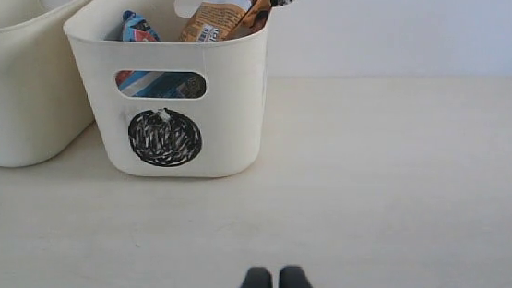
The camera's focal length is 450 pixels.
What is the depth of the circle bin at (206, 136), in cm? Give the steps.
True span ≈ 16.4 cm
Edges: (81, 73), (265, 77)
Span in the image = √((265 − 81)² + (77 − 73)²) = 184 px
Depth = focal length × true span ÷ span in the image = 450 × 16.4 ÷ 184 = 40.1 cm
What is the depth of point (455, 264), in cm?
36.5
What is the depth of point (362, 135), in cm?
53.6
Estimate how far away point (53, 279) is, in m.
0.352
